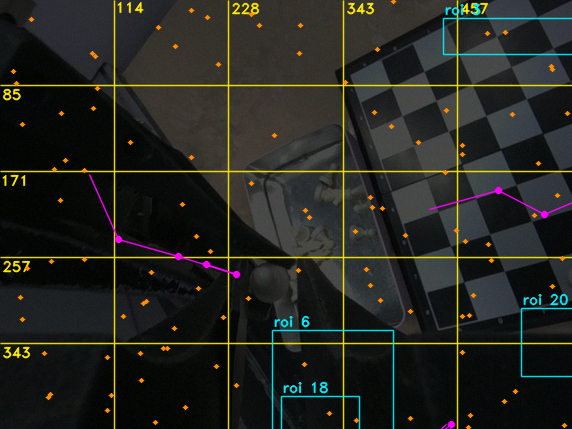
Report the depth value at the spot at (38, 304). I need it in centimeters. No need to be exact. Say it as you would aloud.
Sixty centimetres
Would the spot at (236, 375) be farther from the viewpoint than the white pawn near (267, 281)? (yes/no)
No
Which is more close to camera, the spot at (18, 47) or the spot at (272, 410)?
The spot at (18, 47)
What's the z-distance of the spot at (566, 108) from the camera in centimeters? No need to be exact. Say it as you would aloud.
Thirty-two centimetres
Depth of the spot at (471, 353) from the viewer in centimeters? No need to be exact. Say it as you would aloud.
Three centimetres
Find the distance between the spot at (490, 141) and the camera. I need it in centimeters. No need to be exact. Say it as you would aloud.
Thirty-four centimetres
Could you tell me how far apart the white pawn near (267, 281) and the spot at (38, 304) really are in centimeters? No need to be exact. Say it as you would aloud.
Fifty-nine centimetres
